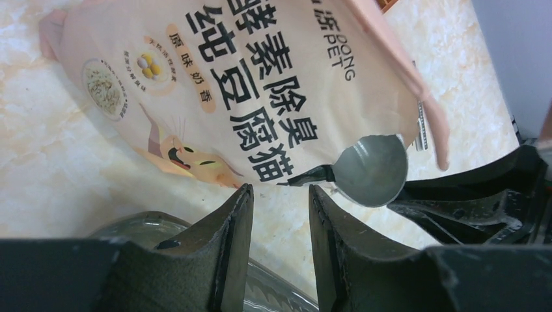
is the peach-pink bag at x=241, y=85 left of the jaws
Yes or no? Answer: Yes
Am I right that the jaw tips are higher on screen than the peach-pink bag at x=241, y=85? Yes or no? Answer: No
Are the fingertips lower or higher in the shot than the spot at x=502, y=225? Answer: Higher
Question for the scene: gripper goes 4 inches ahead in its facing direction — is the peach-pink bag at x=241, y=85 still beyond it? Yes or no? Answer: No
